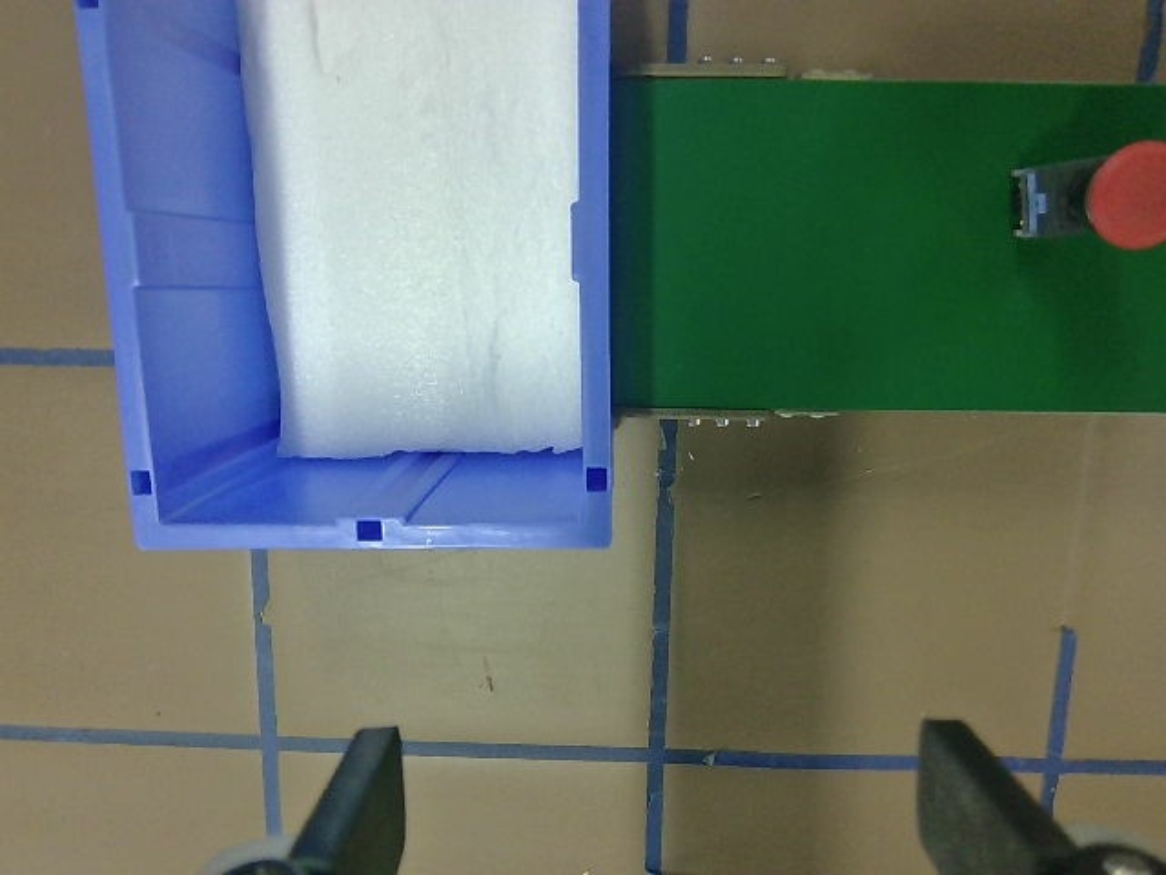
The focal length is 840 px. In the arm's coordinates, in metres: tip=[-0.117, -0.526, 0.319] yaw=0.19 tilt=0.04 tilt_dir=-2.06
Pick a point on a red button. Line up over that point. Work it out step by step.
Red button: pixel (1115, 199)
Spot straight below the gripper: (628, 458)
Offset right in the image ≈ 0.180 m
Offset up in the image ≈ 0.119 m
Image right, in the arm's axes = (cos(yaw), sin(yaw)) = (cos(0.19), sin(0.19)) = (0.982, 0.189)
Image up, in the arm's axes = (-sin(yaw), cos(yaw)) = (-0.189, 0.982)
Move = offset right × image right + offset up × image up = 0.180 × (0.982, 0.189) + 0.119 × (-0.189, 0.982) = (0.154, 0.151) m
New position = tip + move = (-0.117, -0.526) + (0.154, 0.151) = (0.037, -0.375) m
Length of the move = √(0.154² + 0.151²) = 0.216 m
Already lined up (within 0.02 m)? 0.216 ≥ 0.02, so no
